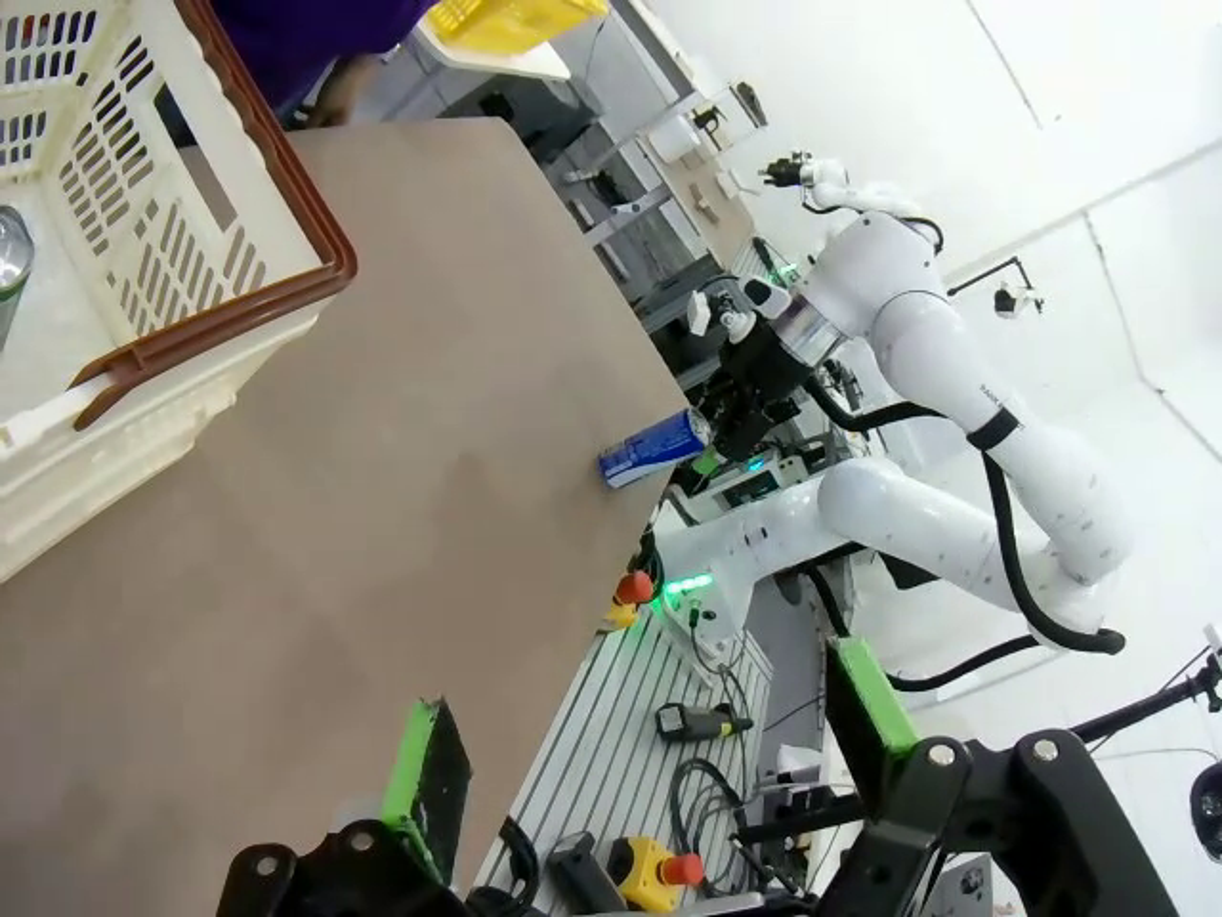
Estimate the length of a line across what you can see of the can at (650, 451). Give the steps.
Real span ≈ 13.3 cm
Endpoints: (604, 475), (707, 423)
Span in the image = sqrt((707 - 604)^2 + (475 - 423)^2) = 115 px
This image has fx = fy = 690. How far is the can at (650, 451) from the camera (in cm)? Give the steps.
Depth = focal length * real span / span in the image = 690 * 13.3 / 115 = 79.8 cm
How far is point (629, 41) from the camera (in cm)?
345.2
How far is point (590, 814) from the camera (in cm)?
72.6
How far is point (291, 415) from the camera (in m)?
0.459
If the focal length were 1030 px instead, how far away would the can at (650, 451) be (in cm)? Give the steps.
Depth = focal length * real span / span in the image = 1030 * 13.3 / 115 = 119.1 cm
